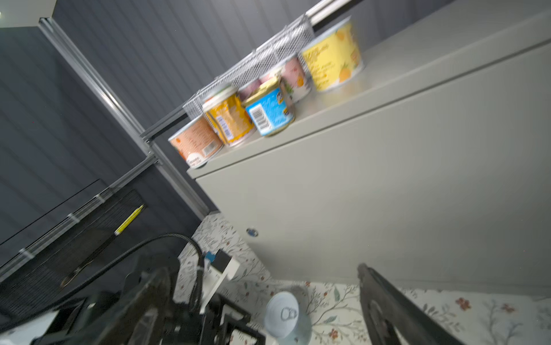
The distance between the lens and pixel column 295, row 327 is 34 cm.
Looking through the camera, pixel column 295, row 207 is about 33 cm away.
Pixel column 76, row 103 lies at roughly 73 cm from the camera.
